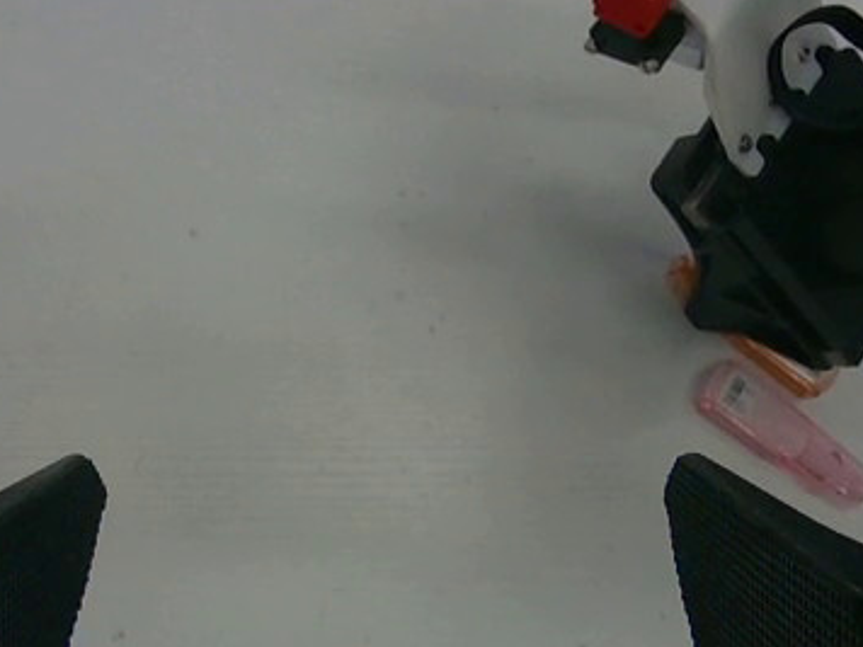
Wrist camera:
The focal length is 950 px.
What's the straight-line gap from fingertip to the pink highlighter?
about 28.3 cm
